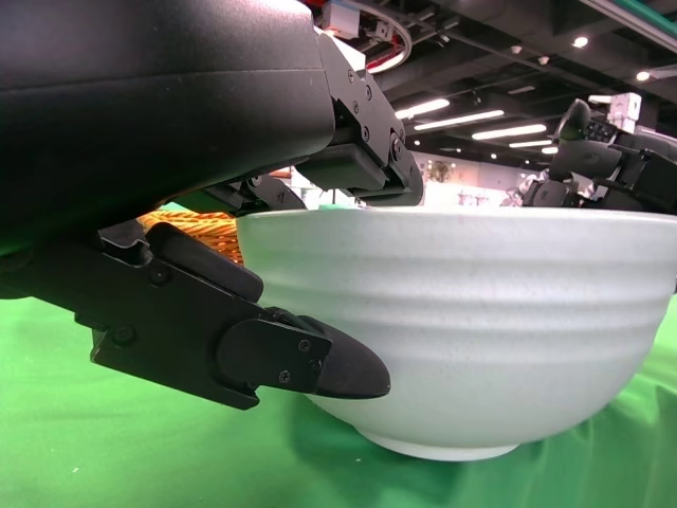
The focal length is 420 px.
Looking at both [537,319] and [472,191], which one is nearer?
[537,319]

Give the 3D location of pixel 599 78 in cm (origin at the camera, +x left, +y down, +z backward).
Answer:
(-349.6, -242.7, -563.0)

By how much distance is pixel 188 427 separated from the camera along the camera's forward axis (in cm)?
19.1

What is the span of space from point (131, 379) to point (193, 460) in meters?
0.09

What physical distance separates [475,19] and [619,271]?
5497mm

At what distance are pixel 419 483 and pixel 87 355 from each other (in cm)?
22.2

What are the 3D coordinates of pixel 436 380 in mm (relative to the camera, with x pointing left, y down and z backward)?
(-27, 37, -123)

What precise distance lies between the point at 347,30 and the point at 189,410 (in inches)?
211.99

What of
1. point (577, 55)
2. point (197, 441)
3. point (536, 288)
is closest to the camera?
point (536, 288)

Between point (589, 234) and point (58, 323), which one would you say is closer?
point (589, 234)

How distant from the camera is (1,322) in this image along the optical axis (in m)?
0.31

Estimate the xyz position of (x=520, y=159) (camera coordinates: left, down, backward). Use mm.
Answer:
(-2672, -1459, -6270)

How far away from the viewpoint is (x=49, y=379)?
0.744ft

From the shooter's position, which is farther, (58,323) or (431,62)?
(431,62)

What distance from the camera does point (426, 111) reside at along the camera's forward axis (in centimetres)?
634.2

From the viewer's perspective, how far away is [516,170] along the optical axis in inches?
248.26

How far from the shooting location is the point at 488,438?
0.439 ft

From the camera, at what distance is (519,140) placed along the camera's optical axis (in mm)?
6210

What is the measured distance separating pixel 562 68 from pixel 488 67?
37.69 inches

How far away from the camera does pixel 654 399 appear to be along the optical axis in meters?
0.26

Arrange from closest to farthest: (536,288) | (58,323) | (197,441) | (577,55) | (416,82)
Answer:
(536,288), (197,441), (58,323), (577,55), (416,82)

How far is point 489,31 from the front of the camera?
5092 mm

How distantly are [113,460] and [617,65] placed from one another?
21.819 feet
